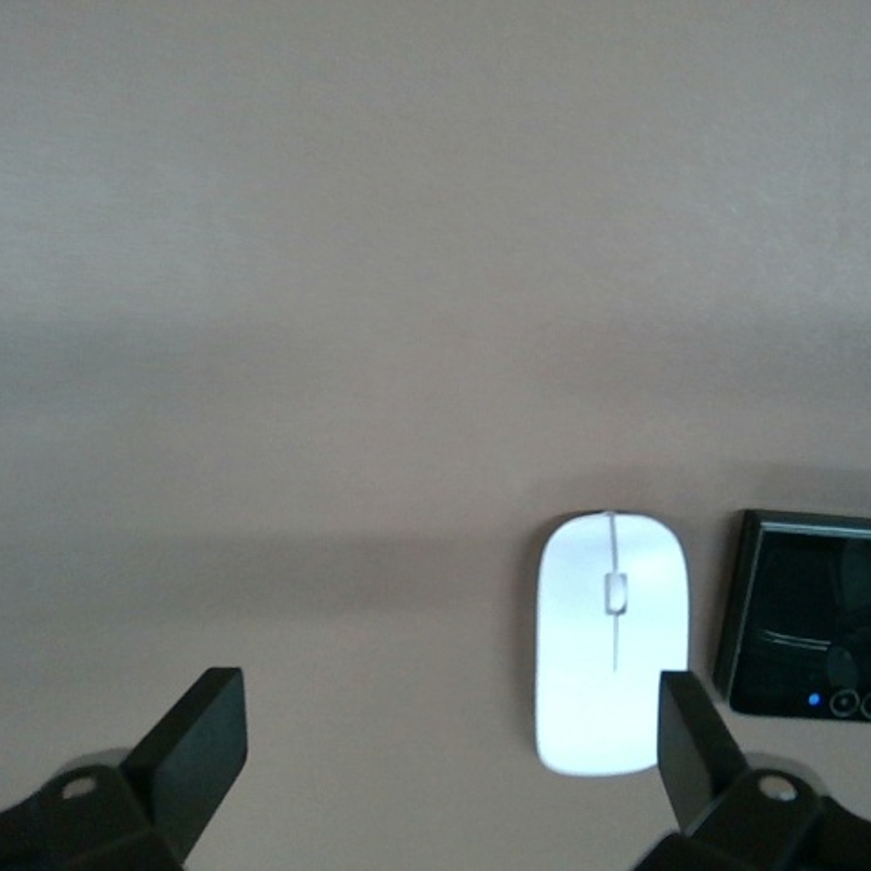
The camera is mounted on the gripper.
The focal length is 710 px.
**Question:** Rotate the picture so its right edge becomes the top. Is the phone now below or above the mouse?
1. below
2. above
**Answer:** 2

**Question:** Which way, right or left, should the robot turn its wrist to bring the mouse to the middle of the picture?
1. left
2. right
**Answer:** 2

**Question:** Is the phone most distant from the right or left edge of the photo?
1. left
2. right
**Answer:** 1

